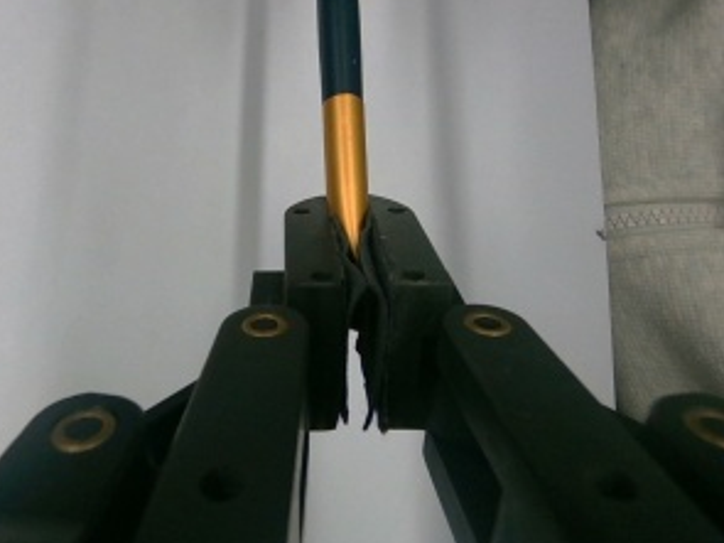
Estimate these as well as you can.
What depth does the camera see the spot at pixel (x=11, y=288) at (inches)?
6.5 in
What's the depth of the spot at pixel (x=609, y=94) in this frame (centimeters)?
22.3 cm
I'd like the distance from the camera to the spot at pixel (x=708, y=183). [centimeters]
21.1 cm
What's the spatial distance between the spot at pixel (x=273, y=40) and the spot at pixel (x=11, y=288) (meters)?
0.124 m
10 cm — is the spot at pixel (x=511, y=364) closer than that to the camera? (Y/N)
Y
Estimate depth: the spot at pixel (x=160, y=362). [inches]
6.5 in
